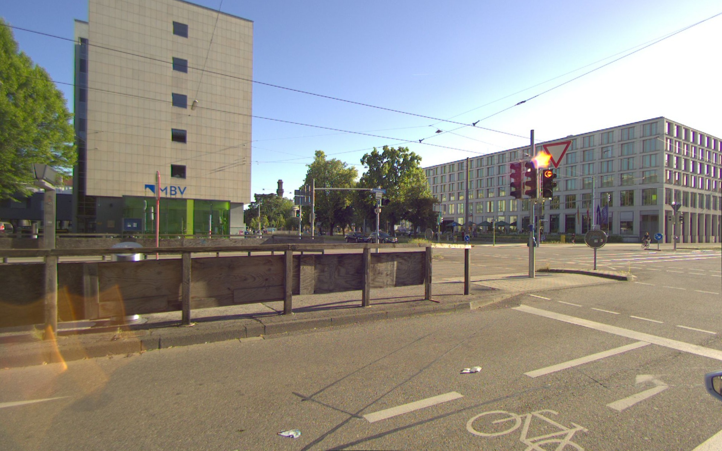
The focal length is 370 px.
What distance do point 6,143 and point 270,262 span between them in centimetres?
2879

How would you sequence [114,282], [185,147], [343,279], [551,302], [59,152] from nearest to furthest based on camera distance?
[114,282], [343,279], [551,302], [59,152], [185,147]

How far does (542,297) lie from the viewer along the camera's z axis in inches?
312

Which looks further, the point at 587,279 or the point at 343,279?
the point at 587,279

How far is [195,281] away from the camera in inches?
203

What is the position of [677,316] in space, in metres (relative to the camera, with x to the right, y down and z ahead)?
(5.58, 1.51, 6.60)

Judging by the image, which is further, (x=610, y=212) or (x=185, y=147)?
(x=610, y=212)

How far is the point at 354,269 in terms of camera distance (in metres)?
6.42

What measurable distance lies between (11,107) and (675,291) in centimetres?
3237

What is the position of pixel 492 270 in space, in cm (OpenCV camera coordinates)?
(458, 143, 1319)

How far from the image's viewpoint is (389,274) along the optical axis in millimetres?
6835

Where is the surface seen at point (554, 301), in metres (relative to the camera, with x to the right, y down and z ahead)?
(3.95, 1.46, 7.70)

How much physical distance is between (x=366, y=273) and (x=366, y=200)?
62.8 meters

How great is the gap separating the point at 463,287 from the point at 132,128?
3611cm

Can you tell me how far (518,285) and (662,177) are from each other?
82.2 meters

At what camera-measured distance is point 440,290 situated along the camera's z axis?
8181mm

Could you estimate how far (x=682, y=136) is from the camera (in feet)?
248

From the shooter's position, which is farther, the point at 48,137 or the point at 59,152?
the point at 59,152

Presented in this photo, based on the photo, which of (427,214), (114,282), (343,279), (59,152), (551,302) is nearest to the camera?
(114,282)

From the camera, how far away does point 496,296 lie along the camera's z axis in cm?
794

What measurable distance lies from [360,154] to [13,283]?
209 ft

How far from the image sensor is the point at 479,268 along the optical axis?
13910mm

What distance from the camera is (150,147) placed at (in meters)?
34.6
